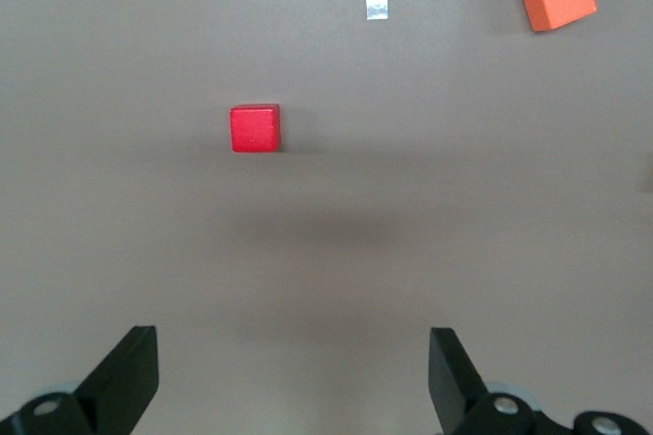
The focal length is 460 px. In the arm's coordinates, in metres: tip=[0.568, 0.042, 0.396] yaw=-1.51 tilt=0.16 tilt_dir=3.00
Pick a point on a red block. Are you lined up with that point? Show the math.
Red block: at (255, 123)
Spot straight below the gripper: (326, 133)
Offset right in the image ≈ -0.076 m
Offset up in the image ≈ 0.021 m
Image right, in the arm's axes = (cos(yaw), sin(yaw)) = (cos(-1.51), sin(-1.51)) = (0.061, -0.998)
Image up, in the arm's axes = (-sin(yaw), cos(yaw)) = (0.998, 0.061)
Move = offset right * image right + offset up * image up = -0.076 * (0.061, -0.998) + 0.021 * (0.998, 0.061) = (0.016, 0.077) m
New position = tip + move = (0.568, 0.042) + (0.016, 0.077) = (0.584, 0.119) m
Distance to move = sqrt(0.016^2 + 0.077^2) = 0.079 m
Lined up (within 0.02 m)? 0.079 >= 0.02, so no
